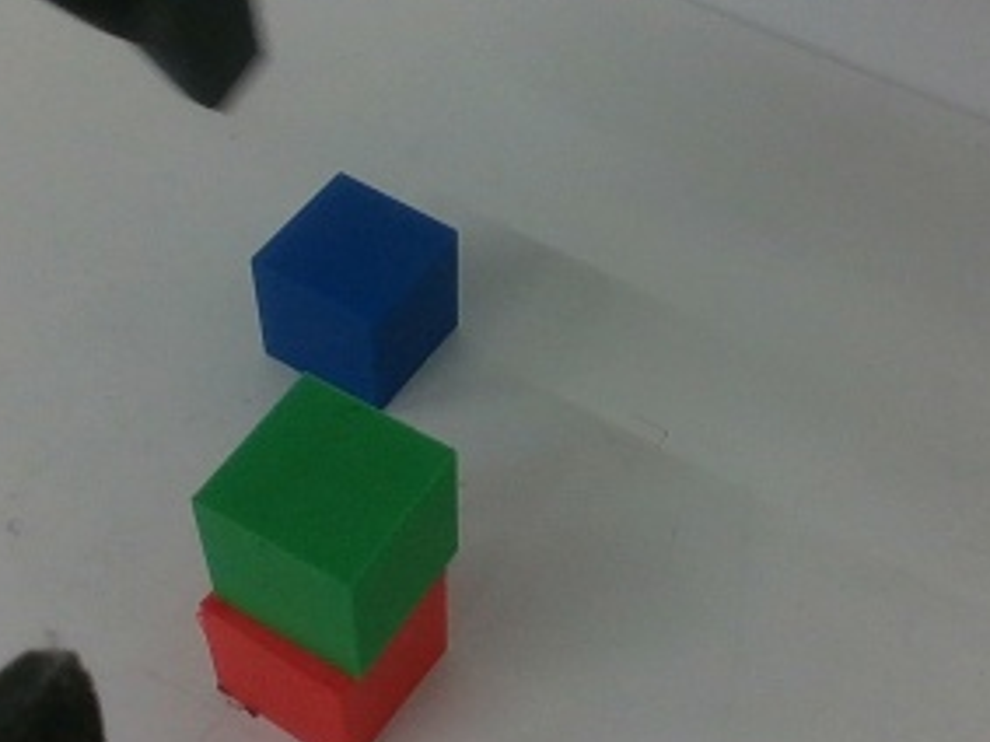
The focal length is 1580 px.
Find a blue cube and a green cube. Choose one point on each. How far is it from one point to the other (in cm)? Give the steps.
Blue cube: at (358, 260), depth ≈ 53.0 cm
Green cube: at (330, 498), depth ≈ 40.5 cm
Gap across the image ≈ 6.9 cm
Depth gap = 53.0 − 40.5 = 12.5 cm
Straight-line distance = √(gap across the image² + depth gap²) = √(6.9² + 12.5²) = 14.3 cm
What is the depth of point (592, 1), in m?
0.70
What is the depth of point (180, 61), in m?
0.35
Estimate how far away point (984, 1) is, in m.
0.61
